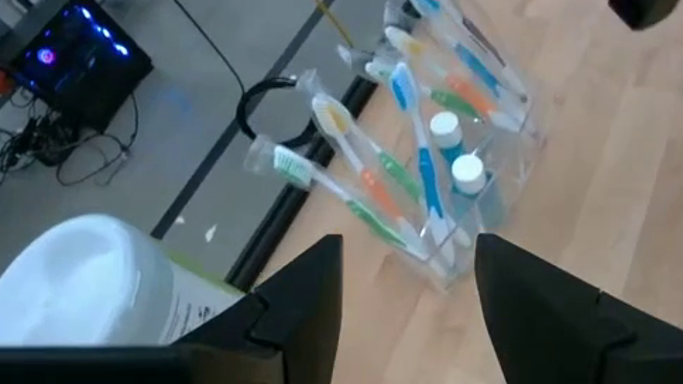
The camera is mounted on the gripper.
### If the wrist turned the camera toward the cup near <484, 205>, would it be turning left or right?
right

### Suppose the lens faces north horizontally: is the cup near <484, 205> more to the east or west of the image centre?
east

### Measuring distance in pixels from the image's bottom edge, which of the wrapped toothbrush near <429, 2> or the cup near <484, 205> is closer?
the cup

